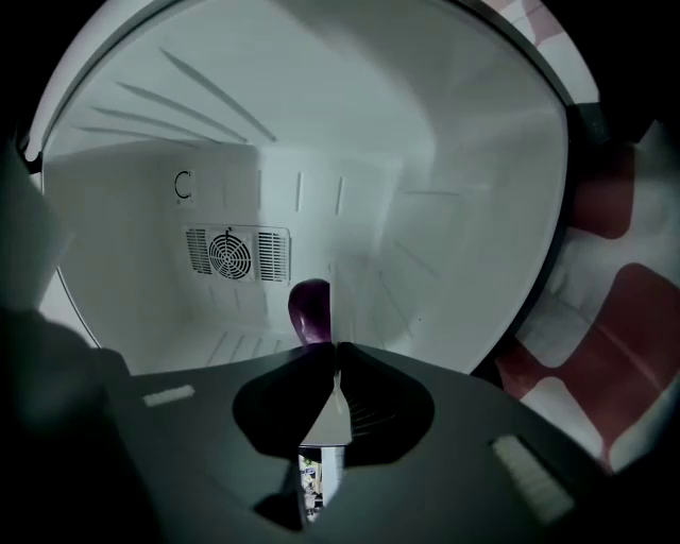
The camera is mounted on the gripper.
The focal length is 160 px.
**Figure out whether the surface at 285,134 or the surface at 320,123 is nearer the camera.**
Looks like the surface at 320,123.

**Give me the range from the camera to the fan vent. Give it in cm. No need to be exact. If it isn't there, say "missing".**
Its depth is about 26 centimetres.

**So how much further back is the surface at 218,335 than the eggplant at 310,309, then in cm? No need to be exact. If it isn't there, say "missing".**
By about 17 centimetres.

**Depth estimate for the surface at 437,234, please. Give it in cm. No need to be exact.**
Estimated at 14 centimetres.

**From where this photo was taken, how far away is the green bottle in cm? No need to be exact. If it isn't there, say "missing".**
missing

